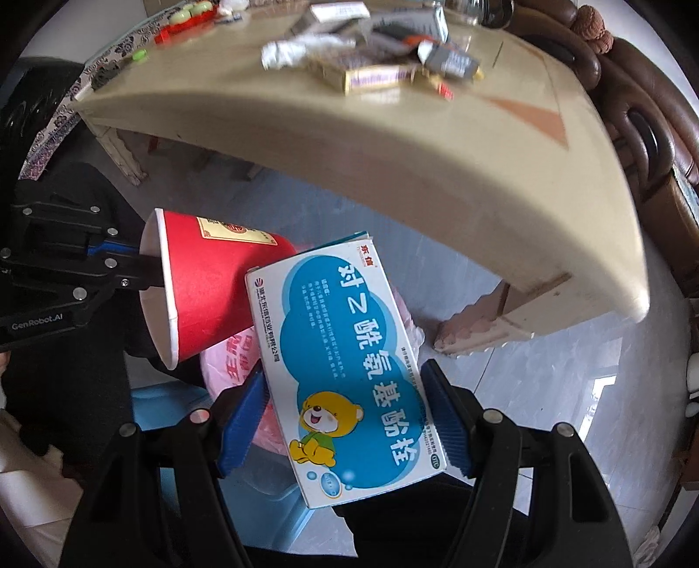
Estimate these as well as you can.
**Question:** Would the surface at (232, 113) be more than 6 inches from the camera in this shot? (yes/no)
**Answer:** yes

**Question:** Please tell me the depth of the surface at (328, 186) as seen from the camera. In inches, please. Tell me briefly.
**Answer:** Estimated at 9.6 inches.

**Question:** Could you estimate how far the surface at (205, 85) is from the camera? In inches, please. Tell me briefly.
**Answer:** Maybe 7.1 inches.

